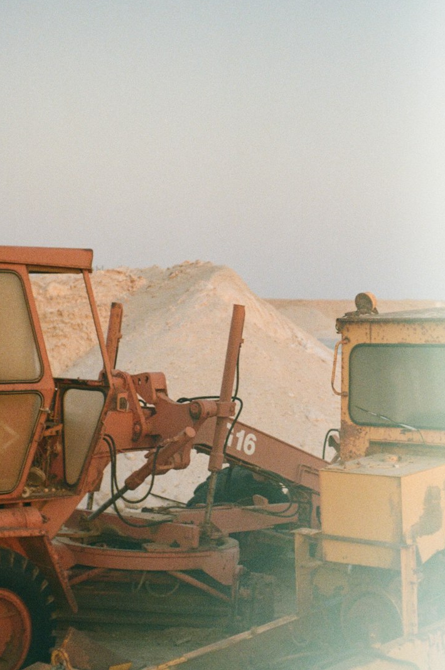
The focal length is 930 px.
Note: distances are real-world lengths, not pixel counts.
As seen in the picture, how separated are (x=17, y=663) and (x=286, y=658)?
1649 mm

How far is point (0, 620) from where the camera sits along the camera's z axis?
561cm

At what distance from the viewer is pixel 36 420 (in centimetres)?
601

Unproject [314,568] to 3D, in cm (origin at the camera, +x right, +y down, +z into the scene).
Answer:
(55, 140, 548)

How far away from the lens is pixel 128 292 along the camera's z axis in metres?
28.5

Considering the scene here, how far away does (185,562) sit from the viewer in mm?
6972

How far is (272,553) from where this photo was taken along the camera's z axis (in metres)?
8.36

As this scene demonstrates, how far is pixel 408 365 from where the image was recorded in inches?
229

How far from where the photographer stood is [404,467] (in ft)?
17.3

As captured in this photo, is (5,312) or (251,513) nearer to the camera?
(5,312)

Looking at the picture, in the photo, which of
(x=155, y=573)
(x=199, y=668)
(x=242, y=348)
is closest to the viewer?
(x=199, y=668)

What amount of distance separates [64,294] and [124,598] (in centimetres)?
2003

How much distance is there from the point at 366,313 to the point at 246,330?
15749 mm

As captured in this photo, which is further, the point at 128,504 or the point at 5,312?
the point at 128,504

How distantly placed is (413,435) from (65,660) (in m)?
2.47

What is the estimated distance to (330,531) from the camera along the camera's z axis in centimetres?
532

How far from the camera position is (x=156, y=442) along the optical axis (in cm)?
747

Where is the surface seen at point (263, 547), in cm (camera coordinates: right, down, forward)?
(38, 194, 836)

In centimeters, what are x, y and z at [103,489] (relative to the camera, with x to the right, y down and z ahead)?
(-180, 235, 1405)

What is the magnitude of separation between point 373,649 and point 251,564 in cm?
371

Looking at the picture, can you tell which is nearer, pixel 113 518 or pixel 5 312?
pixel 5 312

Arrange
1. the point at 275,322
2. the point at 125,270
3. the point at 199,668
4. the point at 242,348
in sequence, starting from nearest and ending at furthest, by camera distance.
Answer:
the point at 199,668, the point at 242,348, the point at 275,322, the point at 125,270

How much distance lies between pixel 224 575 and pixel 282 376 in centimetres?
1245
